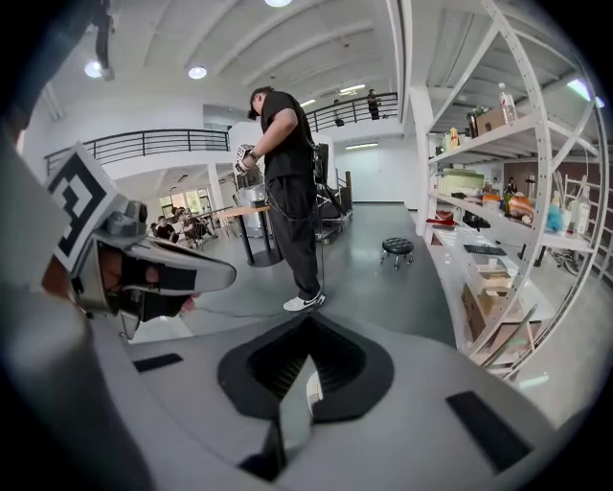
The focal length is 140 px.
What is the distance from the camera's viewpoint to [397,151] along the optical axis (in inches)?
151.45

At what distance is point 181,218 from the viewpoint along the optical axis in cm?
299.3

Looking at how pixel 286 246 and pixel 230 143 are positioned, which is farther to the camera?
pixel 230 143

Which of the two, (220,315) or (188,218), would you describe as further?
(188,218)

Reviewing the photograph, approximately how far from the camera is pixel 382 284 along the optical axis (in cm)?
118.2

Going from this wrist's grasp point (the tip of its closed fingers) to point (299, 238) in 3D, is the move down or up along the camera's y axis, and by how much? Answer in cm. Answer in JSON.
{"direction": "up", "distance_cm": 7.4}

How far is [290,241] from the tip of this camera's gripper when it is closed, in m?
0.808

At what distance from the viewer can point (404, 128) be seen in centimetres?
270.4

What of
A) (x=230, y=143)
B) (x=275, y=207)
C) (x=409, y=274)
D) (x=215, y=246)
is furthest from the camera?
(x=230, y=143)

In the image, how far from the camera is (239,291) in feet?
4.416

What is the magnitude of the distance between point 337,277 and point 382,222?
6.988 ft

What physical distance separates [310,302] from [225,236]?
3306mm

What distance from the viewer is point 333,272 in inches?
57.93

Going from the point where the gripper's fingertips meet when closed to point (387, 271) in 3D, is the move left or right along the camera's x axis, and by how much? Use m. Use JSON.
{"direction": "right", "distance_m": 0.802}

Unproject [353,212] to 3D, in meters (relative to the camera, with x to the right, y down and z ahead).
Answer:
(1.320, -0.838, 4.013)

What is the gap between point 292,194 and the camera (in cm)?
80.0

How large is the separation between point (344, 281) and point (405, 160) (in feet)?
15.836

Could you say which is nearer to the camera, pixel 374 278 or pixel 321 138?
pixel 374 278

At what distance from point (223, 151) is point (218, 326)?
5.734 meters

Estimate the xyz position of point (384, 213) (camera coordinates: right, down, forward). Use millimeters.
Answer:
(2016, -742, 3523)

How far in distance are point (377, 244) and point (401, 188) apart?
12.092 ft

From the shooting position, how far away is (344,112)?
342.7 centimetres

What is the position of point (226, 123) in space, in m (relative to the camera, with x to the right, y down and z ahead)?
(-3.331, -4.847, 4.492)

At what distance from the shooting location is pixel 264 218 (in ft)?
7.324

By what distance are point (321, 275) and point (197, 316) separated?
1236 millimetres

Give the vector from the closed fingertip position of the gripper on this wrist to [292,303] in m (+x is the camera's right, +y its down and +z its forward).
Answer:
(-0.111, 0.424, 0.957)

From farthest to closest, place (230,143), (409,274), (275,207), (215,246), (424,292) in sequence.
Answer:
(230,143) > (215,246) > (409,274) > (424,292) > (275,207)
